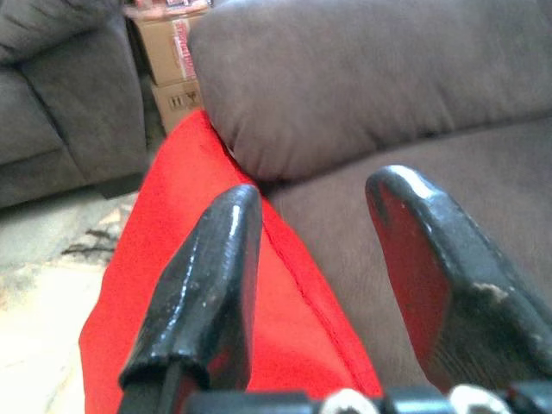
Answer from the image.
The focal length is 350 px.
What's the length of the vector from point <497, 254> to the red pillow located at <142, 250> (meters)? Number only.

0.347

